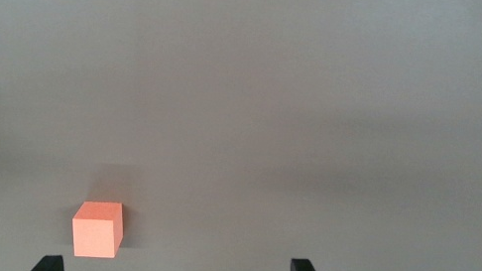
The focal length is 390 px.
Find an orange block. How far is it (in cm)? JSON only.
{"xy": [98, 227], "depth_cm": 56.1}
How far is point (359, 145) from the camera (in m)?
0.585
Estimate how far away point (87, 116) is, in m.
0.575
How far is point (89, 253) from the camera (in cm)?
57.0
